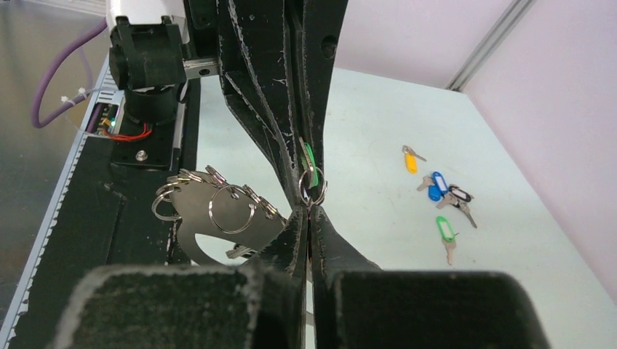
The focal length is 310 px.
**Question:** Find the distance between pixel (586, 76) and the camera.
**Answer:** 60.9 cm

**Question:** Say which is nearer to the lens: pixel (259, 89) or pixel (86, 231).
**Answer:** Pixel (259, 89)

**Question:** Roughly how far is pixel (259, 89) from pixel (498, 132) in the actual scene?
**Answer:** 81.9 cm

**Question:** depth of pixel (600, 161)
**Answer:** 57.9 cm

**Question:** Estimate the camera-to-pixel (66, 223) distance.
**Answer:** 33.8 cm

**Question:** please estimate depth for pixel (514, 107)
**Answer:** 74.4 cm

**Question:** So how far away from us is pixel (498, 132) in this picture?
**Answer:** 78.1 cm

